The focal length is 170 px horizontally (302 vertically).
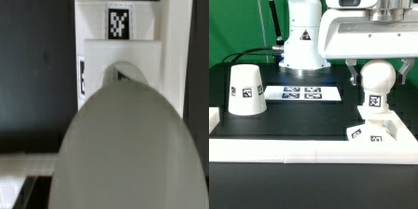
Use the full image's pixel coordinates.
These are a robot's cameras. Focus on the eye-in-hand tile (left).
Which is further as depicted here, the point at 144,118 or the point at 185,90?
the point at 185,90

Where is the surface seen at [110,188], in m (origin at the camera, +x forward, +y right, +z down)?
(0.064, 0.002, 0.018)

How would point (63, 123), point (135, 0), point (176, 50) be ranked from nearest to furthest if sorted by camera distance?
1. point (176, 50)
2. point (135, 0)
3. point (63, 123)

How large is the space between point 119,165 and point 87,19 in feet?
0.371

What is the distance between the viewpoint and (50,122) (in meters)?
0.201

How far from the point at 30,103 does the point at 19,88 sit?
0.015 m

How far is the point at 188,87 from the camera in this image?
190mm

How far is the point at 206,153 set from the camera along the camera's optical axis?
20.5 centimetres

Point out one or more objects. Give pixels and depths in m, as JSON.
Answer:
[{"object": "bulb", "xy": [125, 157], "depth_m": 0.066}]

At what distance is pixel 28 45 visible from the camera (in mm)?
185

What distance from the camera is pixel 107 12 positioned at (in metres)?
0.160

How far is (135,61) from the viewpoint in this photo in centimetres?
12.0

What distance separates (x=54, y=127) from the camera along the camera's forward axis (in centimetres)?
20.2

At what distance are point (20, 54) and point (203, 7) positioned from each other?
0.638ft

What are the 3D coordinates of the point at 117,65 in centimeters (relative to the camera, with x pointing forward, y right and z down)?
(11.8, 0.9, -1.5)

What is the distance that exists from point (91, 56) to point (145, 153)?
0.067m

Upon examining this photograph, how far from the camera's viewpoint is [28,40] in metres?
0.184

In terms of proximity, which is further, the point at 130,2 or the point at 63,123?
the point at 63,123
